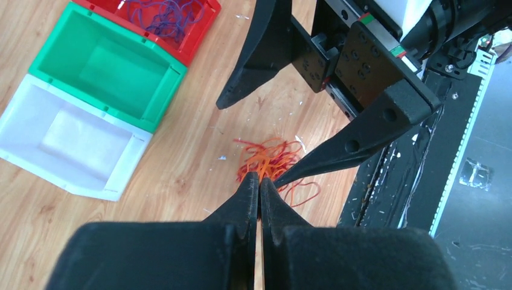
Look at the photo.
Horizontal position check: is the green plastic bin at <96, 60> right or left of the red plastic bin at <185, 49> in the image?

Left.

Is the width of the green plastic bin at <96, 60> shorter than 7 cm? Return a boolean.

False

